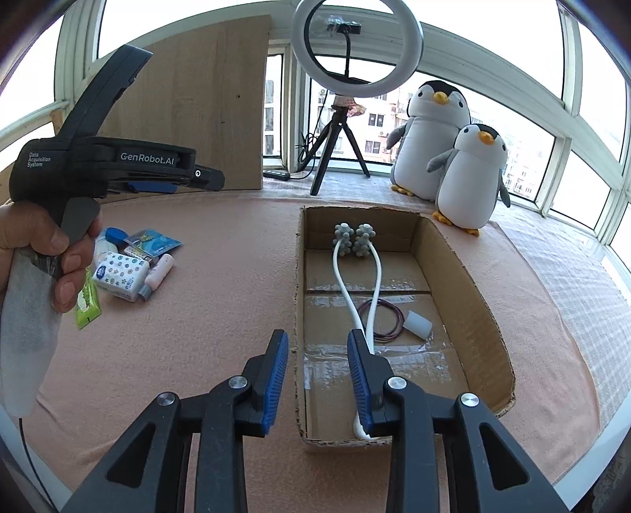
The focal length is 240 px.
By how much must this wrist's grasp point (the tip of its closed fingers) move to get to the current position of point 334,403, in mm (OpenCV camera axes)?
(15, 69, 47)

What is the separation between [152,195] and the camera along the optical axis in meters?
0.473

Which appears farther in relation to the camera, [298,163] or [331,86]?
[298,163]

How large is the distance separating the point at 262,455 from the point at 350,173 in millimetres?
586

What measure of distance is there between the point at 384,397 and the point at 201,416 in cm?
6.1

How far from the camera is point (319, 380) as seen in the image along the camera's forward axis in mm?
191

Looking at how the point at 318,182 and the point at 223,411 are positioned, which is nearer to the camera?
the point at 223,411

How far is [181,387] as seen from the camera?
176 mm

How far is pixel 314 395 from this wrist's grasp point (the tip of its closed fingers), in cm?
8.2

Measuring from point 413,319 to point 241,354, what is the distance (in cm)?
17.0

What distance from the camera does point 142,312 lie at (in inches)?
9.12

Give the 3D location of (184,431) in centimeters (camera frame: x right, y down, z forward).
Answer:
(-4.4, 5.4, 6.0)

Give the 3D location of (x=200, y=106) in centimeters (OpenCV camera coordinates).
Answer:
(-23.2, -33.6, 37.2)

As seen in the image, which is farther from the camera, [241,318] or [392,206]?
[392,206]

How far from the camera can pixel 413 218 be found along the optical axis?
0.963 ft

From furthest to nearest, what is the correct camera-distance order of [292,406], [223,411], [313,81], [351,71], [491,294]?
[313,81]
[351,71]
[491,294]
[292,406]
[223,411]

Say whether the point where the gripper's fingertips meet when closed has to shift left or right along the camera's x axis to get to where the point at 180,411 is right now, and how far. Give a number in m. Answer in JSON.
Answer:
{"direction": "left", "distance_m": 0.046}

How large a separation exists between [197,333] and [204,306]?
3.6 cm

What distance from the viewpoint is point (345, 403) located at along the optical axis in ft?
0.577

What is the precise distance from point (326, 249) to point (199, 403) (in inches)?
10.35

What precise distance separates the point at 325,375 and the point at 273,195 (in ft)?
1.188

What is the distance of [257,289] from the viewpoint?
270 mm

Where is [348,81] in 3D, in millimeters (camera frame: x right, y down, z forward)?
(61, -347, 343)

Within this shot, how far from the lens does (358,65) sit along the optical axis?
0.335 m

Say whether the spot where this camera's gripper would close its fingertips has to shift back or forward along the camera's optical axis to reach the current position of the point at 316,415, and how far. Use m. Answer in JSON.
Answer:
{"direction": "forward", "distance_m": 0.039}

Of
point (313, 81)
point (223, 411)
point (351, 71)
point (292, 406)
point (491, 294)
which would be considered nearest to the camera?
point (223, 411)

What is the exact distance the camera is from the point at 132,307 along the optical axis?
235 millimetres
